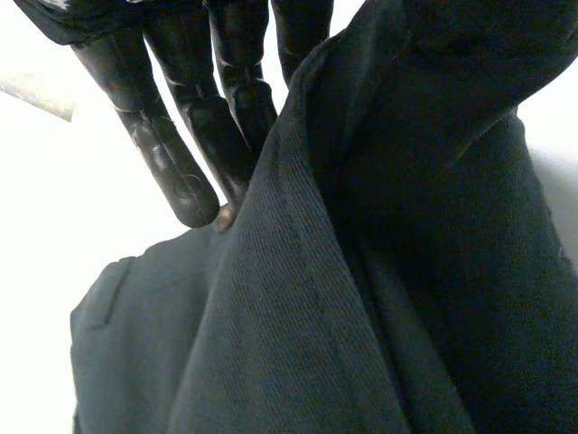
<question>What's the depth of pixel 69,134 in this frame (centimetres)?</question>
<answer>62.4</answer>
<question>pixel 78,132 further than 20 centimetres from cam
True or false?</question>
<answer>true</answer>
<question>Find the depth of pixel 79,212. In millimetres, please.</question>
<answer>476</answer>
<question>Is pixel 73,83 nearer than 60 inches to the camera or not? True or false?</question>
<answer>true</answer>
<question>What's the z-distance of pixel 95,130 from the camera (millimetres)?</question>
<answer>535</answer>
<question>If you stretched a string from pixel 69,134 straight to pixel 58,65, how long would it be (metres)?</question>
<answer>0.122</answer>
